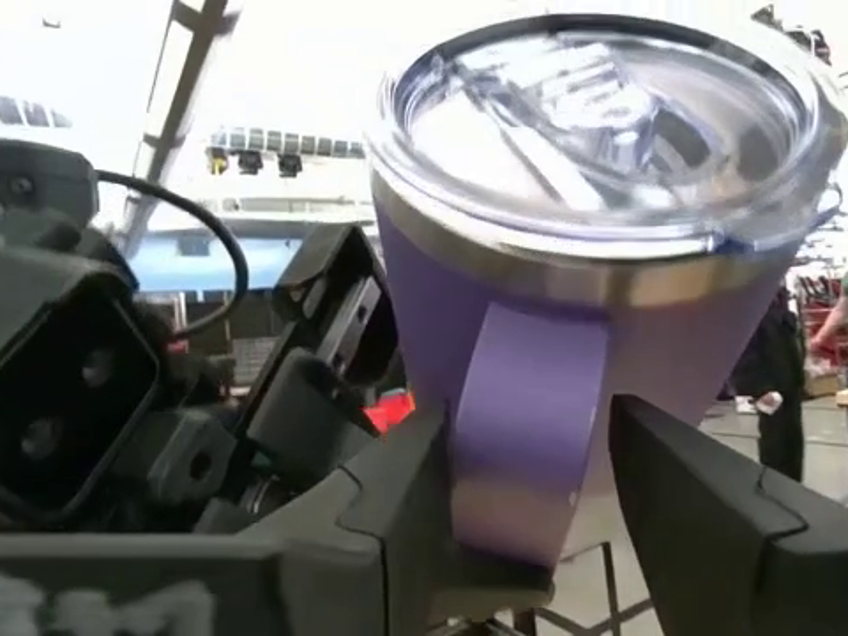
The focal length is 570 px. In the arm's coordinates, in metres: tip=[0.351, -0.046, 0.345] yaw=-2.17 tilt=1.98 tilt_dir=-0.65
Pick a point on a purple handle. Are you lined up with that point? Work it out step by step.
Purple handle: pixel (529, 412)
Spot straight below the gripper: (528, 416)
Gap right in the image ≈ -0.003 m
Gap up in the image ≈ -0.021 m
Image right, in the arm's axes = (cos(yaw), sin(yaw)) = (cos(-2.17), sin(-2.17)) = (-0.564, -0.826)
Image up, in the arm's axes = (-sin(yaw), cos(yaw)) = (0.826, -0.564)
Move = gap right × image right + gap up × image up = -0.003 × (-0.564, -0.826) + (-0.021) × (0.826, -0.564) = (-0.016, 0.014) m
Goal = tip + move = (0.351, -0.046) + (-0.016, 0.014) = (0.335, -0.032) m
Length of the move = √((-0.016)² + 0.014²) = 0.021 m
Lined up (within 0.02 m)? 0.021 ≥ 0.02, so no
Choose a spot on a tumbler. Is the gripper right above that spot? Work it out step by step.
Tumbler: pixel (606, 149)
Spot straight below the gripper: (528, 416)
Gap right in the image ≈ 0.019 m
Gap up in the image ≈ -0.009 m (as if seen from straight overhead; perspective puts the point's pixel above the landing spot)
Image right, in the arm's axes = (cos(yaw), sin(yaw)) = (cos(-2.17), sin(-2.17)) = (-0.564, -0.826)
Image up, in the arm's axes = (-sin(yaw), cos(yaw)) = (0.826, -0.564)
Move = gap right × image right + gap up × image up = 0.019 × (-0.564, -0.826) + (-0.009) × (0.826, -0.564) = (-0.018, -0.011) m
Goal = tip + move = (0.351, -0.046) + (-0.018, -0.011) = (0.333, -0.057) m
Length of the move = √((-0.018)² + (-0.011)²) = 0.021 m
Lined up (within 0.02 m)? 0.021 ≥ 0.02, so no
